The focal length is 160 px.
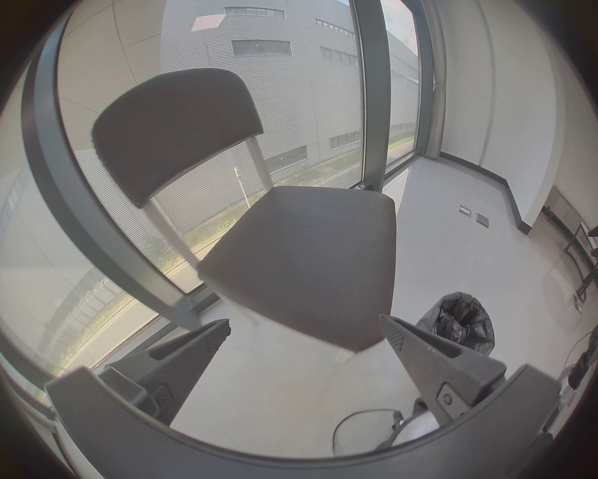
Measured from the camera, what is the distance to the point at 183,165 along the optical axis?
0.782ft

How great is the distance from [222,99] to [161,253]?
1.895ft

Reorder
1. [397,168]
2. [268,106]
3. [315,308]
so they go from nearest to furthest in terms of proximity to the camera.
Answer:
[315,308]
[268,106]
[397,168]

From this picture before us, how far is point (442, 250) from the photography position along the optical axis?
0.721 metres

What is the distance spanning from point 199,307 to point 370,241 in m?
0.769

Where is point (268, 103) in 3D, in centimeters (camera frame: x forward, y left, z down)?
(52.1, 12.5, -55.0)

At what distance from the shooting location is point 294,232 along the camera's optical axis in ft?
1.054

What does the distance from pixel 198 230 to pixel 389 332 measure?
68.8cm

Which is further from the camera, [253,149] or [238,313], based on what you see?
[238,313]

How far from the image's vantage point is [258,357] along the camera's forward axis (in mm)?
521

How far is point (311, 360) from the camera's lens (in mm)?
496

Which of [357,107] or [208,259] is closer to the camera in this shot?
[208,259]

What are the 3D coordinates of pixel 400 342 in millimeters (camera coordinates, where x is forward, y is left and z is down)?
(66, -52, 53)

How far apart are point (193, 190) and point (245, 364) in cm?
67.9

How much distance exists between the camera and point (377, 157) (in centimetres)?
101.0

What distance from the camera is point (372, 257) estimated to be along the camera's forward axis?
251mm

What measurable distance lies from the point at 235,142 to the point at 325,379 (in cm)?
75.6

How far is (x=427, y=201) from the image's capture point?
104.2cm

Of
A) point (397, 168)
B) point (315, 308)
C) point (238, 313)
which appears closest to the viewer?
point (315, 308)

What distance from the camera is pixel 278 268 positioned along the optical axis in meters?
0.266

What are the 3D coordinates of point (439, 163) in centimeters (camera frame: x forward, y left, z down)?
(159.2, -187.7, -102.6)

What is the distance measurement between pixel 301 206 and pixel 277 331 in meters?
0.513

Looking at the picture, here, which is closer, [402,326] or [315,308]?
[402,326]
